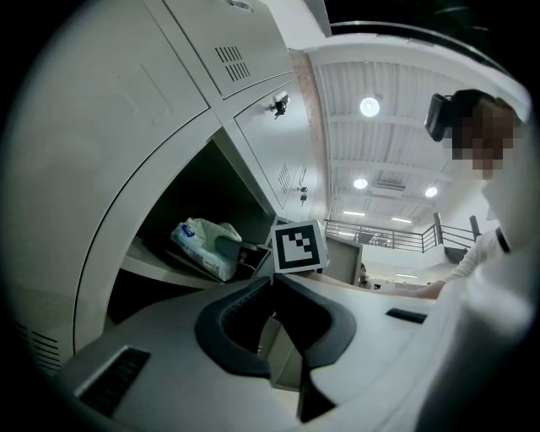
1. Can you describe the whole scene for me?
A fisheye view looks past a dark gripper toward a bank of pale lockers, one of which is open with a soft plastic package inside. A person with a dark device on their head is on the right, their face pixelated. Behind them is a bright, high-ceilinged room with round lights and a railing.
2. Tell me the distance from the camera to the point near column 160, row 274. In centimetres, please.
Approx. 14.6 centimeters
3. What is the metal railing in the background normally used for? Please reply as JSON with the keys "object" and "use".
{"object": "metal railing", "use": "keeping people from falling off an edge and giving them something to hold"}
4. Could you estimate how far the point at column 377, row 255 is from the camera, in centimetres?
Approx. 375.9 centimeters
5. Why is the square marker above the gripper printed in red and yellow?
It isn't; it's black and white.
